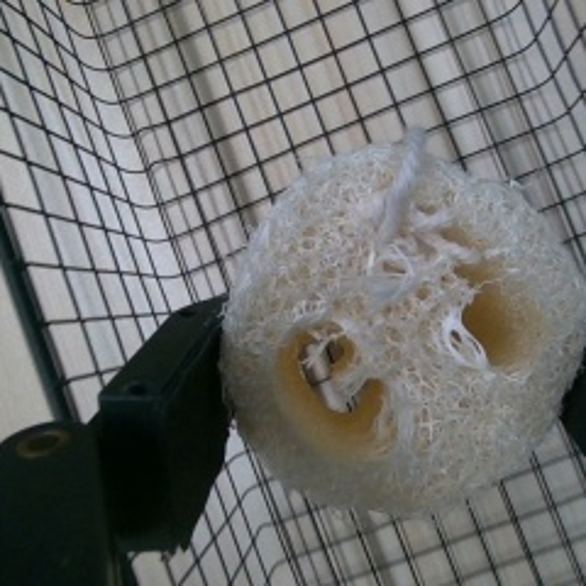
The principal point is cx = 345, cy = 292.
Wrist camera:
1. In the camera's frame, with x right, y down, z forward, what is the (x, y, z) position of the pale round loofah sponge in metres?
0.008, 0.004, 0.071
